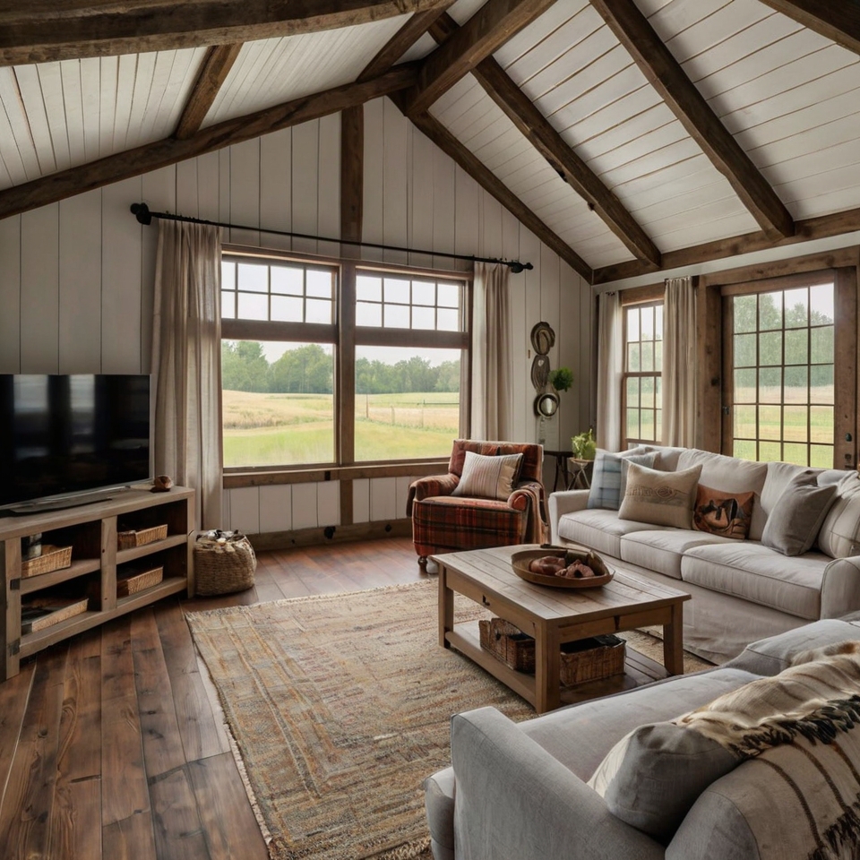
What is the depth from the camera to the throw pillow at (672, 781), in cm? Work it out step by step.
Edges: (698, 732), (618, 818)
Physical size across the view ≈ 16.8 cm
Apparent size = √((698 − 618)² + (818 − 732)²) = 117 px
Focal length ≈ 620 px
Distance from the camera = focal length × physical size / apparent size = 620 × 16.8 / 117 = 89.0 cm
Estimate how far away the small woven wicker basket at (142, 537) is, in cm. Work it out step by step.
Edges: (117, 541), (167, 533)
Physical size across the view ≈ 29.1 cm
Apparent size = √((167 − 117)² + (541 − 533)²) = 51 px
Distance from the camera = focal length × physical size / apparent size = 620 × 29.1 / 51 = 353.8 cm
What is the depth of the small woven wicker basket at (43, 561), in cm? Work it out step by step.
Edges: (21, 565), (72, 553)
Physical size across the view ≈ 25.6 cm
Apparent size = √((72 − 21)² + (565 − 553)²) = 52 px
Distance from the camera = focal length × physical size / apparent size = 620 × 25.6 / 52 = 305.2 cm
